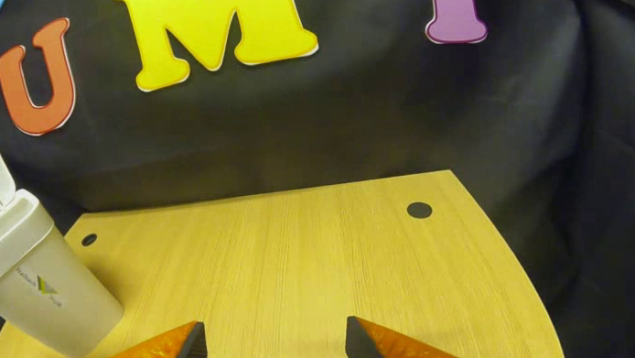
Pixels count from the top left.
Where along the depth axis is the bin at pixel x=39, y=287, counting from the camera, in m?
About 0.243 m.

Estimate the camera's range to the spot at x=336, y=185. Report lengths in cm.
About 69.1 cm.

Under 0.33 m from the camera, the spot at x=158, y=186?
No.

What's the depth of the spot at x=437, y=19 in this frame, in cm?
About 44.9 cm.

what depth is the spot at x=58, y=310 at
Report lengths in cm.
About 26.5 cm.

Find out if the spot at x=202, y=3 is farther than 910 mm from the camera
No.

